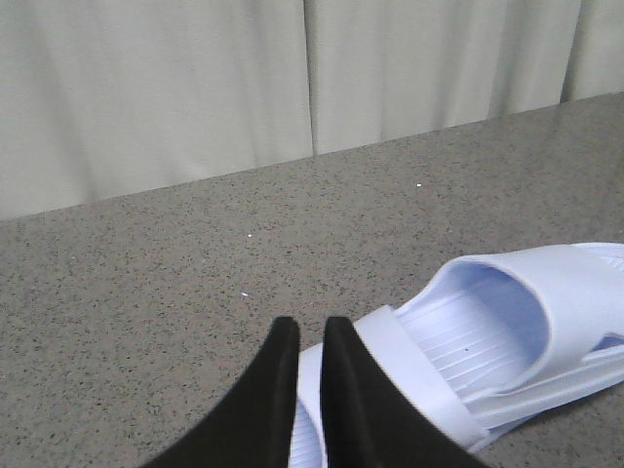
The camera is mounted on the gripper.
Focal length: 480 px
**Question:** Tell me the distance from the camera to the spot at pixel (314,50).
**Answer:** 509 mm

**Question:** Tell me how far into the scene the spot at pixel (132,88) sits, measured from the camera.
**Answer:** 466 mm

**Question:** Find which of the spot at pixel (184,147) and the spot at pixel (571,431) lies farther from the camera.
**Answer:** the spot at pixel (184,147)

